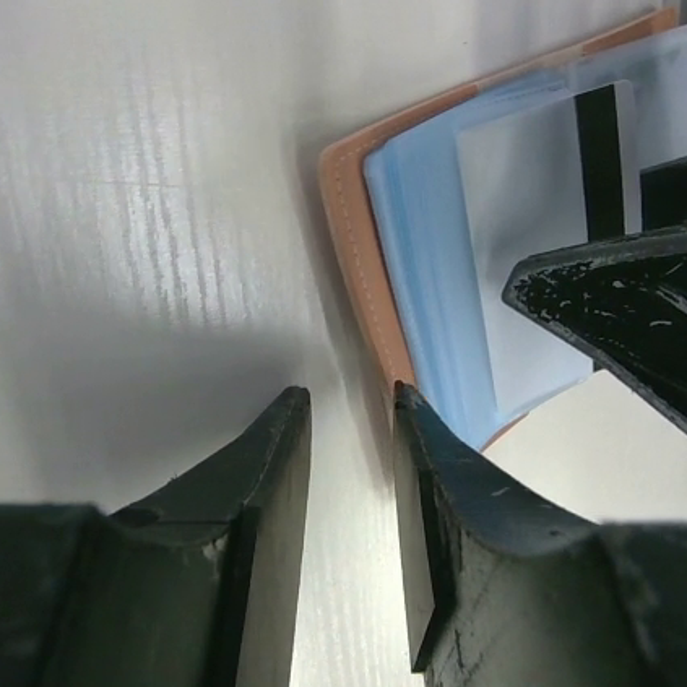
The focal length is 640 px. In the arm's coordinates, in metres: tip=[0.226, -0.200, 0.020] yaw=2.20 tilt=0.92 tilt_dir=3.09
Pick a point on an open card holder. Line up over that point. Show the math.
Open card holder: at (346, 205)
Where the gripper would land: (325, 391)
Gap right in the picture ≈ 0.000 m
Gap up in the picture ≈ 0.044 m
Picture right, in the arm's axes = (cos(yaw), sin(yaw)) = (cos(2.20), sin(2.20)) = (-0.589, 0.808)
Picture up, in the arm's axes = (-sin(yaw), cos(yaw)) = (-0.808, -0.589)
Move = gap right × picture right + gap up × picture up = 0.000 × (-0.589, 0.808) + 0.044 × (-0.808, -0.589) = (-0.036, -0.026) m
Goal = tip + move = (0.226, -0.200) + (-0.036, -0.026) = (0.190, -0.226) m
Length of the move = √((-0.036)² + (-0.026)²) = 0.044 m
Lined up already (within 0.02 m)? 0.044 ≥ 0.02, so no
